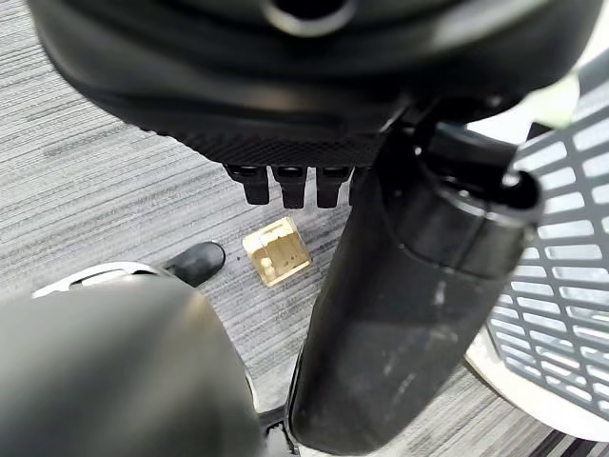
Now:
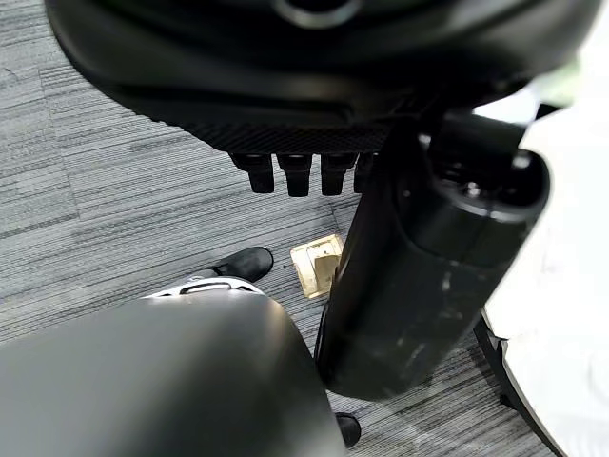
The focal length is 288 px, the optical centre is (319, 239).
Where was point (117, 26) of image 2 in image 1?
on the gripper
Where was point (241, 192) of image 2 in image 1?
[177, 186]
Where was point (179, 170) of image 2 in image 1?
[103, 171]
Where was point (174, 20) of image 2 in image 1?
on the gripper
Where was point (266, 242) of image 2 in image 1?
[215, 235]
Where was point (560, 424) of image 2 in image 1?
[502, 368]
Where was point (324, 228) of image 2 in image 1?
[273, 212]
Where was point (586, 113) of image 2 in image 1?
hidden
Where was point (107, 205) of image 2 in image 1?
[27, 220]
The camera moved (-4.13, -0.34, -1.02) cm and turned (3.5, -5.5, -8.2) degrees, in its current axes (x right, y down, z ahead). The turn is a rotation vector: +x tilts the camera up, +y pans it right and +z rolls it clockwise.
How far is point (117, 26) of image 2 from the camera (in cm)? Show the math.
Same point in image 1: it moves with the camera, so can't triangulate
Estimated depth ≈ 4.3 cm
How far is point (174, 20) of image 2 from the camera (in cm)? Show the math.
Same point in image 1: it moves with the camera, so can't triangulate
Estimated depth ≈ 4.2 cm
